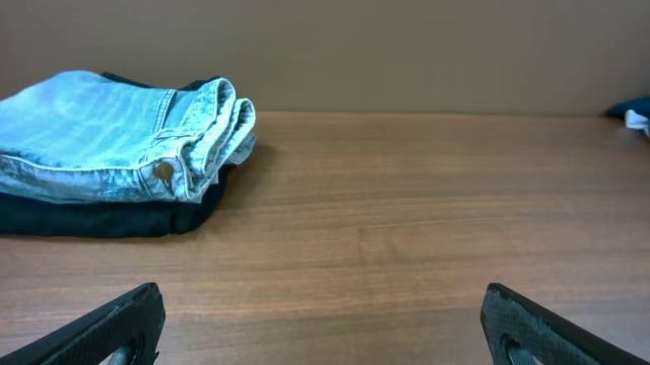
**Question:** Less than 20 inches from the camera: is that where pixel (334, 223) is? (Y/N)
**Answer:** Y.

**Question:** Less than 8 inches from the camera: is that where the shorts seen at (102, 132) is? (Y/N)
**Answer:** N.

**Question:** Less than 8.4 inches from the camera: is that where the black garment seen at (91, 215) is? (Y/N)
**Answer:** N.

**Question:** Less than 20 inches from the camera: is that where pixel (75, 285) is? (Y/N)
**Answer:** Y.

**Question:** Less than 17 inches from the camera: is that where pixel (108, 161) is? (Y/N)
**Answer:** Y.

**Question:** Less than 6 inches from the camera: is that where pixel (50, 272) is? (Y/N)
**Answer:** N.

